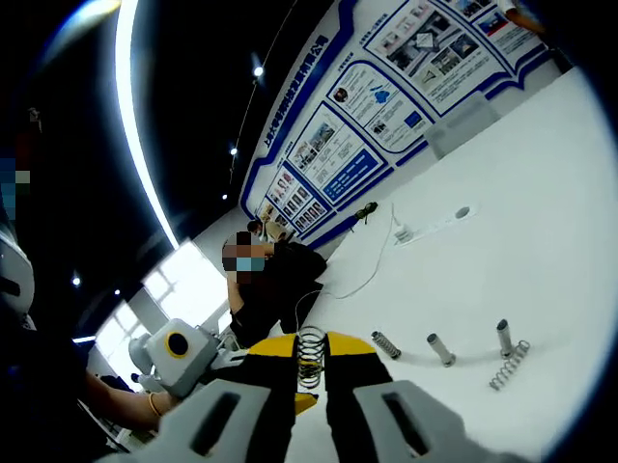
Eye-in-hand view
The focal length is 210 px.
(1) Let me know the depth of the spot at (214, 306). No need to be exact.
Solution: Depth: 407 cm.
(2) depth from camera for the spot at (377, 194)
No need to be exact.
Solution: The camera is 249 cm from the spot at (377, 194).
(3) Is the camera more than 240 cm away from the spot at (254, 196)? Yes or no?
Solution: yes
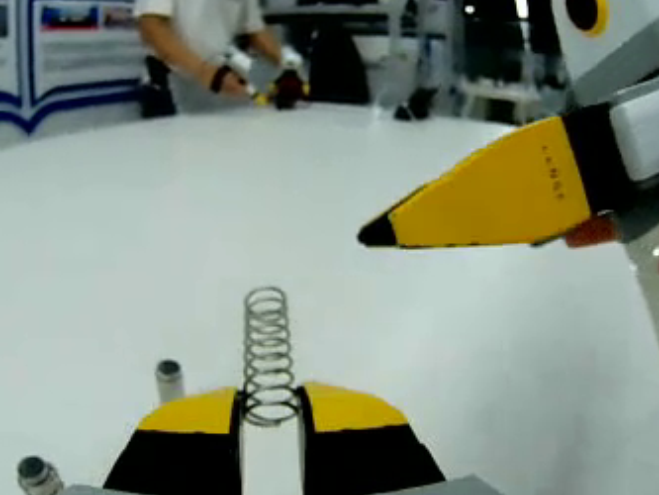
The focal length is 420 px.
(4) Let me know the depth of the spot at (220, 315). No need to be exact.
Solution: Depth: 30 cm.
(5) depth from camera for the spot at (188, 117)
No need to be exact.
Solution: The camera is 121 cm from the spot at (188, 117).
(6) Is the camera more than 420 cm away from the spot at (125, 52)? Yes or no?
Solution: no
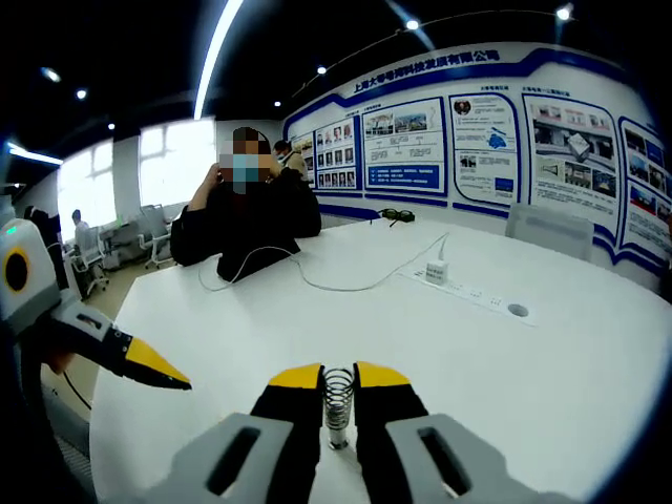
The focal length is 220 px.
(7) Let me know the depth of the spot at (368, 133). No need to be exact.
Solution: Depth: 249 cm.
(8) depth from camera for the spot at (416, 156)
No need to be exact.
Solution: The camera is 209 cm from the spot at (416, 156).
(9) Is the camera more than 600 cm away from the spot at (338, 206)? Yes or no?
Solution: no
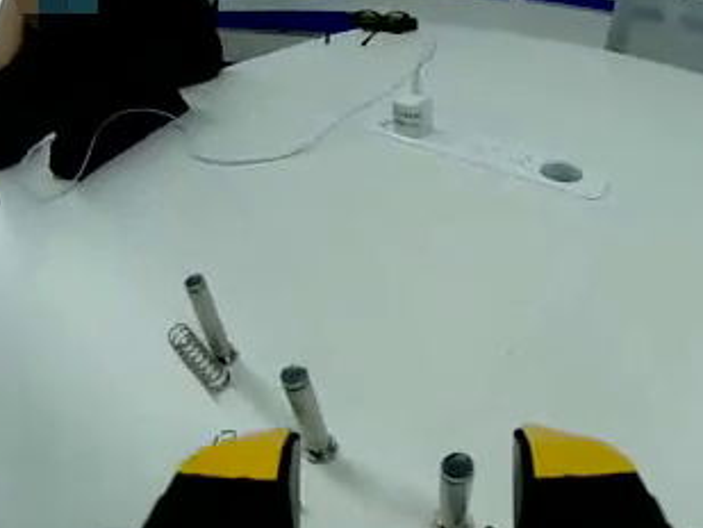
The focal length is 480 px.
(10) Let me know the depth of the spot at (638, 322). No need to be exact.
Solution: Depth: 25 cm.
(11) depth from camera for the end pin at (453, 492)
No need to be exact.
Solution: The camera is 15 cm from the end pin at (453, 492).
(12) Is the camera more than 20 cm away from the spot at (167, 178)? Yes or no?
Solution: yes
